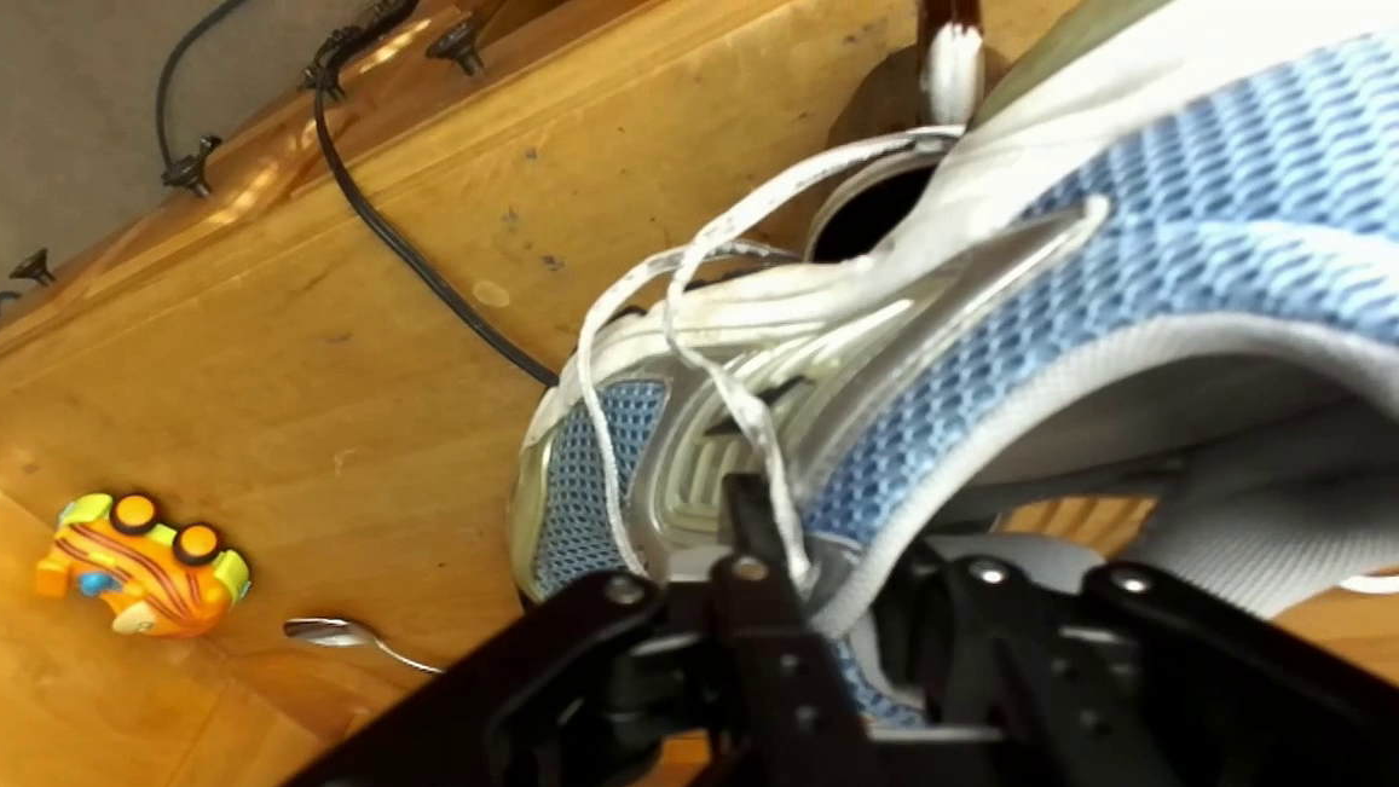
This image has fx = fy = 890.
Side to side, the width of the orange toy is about 8 centimetres.
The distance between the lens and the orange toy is 58 centimetres.
